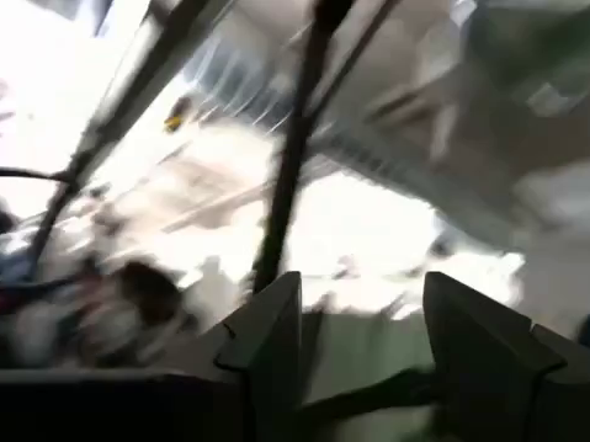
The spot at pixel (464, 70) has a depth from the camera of 1.88 meters.
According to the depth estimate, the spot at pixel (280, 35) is 2.64 meters from the camera.
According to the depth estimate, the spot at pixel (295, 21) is 2.52 meters from the camera.
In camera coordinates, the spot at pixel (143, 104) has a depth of 2.11 meters.
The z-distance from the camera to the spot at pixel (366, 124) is 3.11 meters.
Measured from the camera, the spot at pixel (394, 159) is 3.23 meters away.
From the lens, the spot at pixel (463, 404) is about 0.08 meters away.
